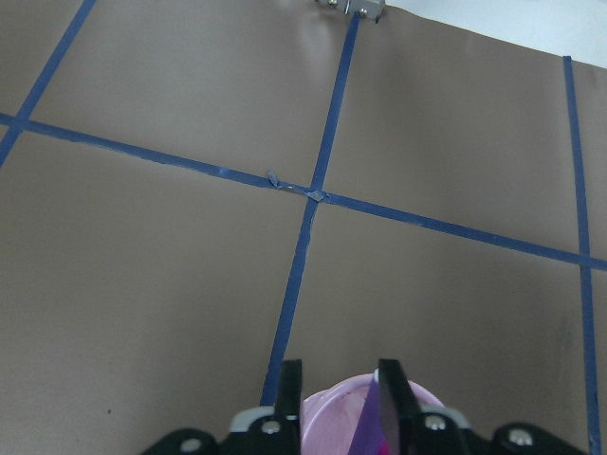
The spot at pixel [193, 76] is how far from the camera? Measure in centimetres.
39.7
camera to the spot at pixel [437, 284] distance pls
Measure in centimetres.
35.5
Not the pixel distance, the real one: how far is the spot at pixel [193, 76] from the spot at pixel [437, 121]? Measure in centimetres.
23.1
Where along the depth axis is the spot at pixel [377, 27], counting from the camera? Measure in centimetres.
45.4
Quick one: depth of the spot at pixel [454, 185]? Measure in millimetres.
394
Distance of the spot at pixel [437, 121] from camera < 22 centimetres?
No.
